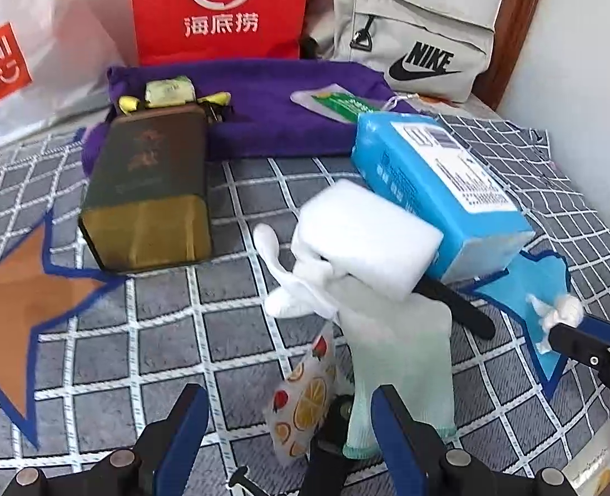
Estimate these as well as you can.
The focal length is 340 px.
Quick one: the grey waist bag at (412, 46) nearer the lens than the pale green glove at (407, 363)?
no

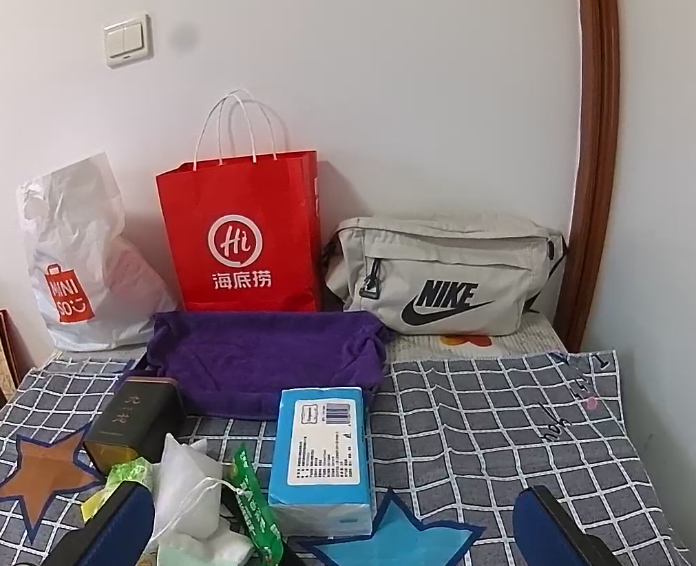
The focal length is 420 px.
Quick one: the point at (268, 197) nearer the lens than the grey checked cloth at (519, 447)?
no

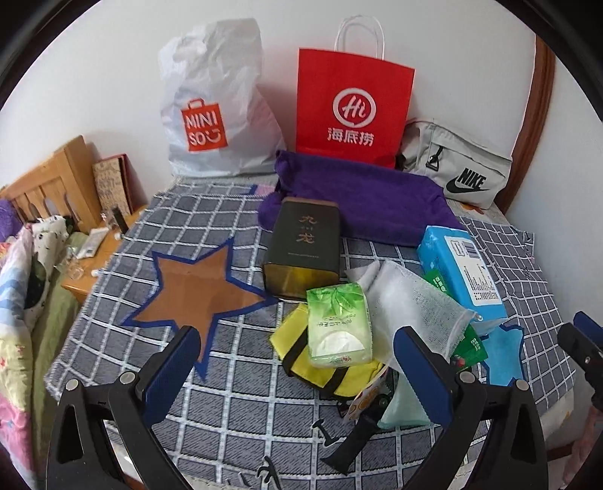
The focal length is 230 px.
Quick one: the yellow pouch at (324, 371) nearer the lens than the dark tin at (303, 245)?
yes

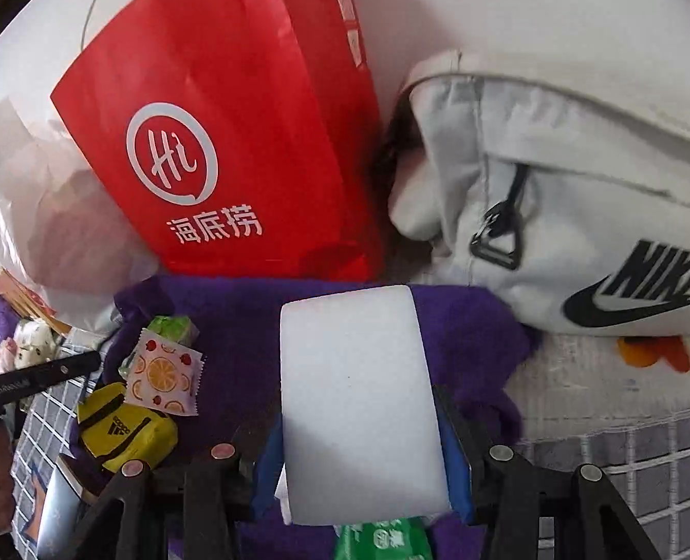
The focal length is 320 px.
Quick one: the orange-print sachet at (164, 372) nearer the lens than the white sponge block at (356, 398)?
no

